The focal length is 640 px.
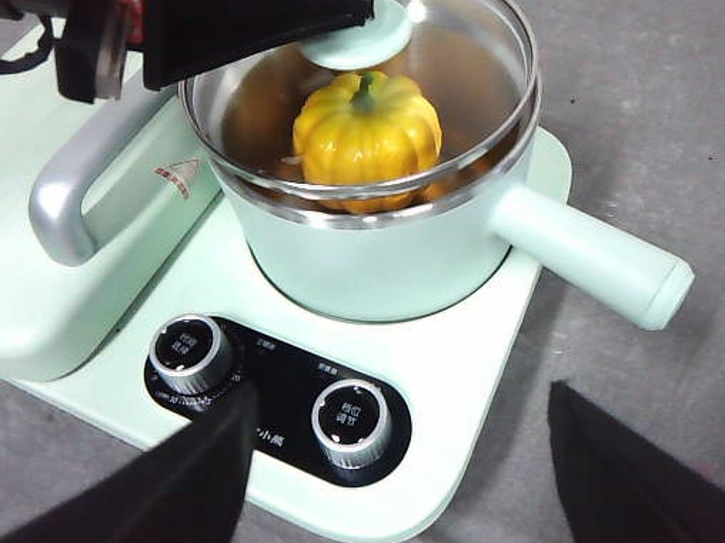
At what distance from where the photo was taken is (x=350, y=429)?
10.78 inches

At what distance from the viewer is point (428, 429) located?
0.290 m

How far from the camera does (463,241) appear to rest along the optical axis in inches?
11.01

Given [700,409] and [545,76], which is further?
[545,76]

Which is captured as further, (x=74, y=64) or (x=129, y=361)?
(x=129, y=361)

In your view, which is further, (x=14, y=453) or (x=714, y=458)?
(x=14, y=453)

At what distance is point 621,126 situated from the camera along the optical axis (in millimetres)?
452

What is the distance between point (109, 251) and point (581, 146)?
0.314 m

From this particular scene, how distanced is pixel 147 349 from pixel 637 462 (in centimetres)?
28.1

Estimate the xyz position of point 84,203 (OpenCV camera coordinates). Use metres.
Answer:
(-0.136, -0.034, 0.325)

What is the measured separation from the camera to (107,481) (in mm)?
90

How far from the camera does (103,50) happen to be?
0.229 m

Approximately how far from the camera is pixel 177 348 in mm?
303

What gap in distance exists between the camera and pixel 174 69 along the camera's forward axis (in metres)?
0.248

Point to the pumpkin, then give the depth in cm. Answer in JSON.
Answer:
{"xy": [367, 128], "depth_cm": 32.6}

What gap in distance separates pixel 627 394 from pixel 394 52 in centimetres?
22.0

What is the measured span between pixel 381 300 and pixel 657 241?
201 millimetres

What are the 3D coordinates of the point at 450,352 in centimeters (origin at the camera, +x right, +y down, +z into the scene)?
(4.2, 3.9, 31.0)
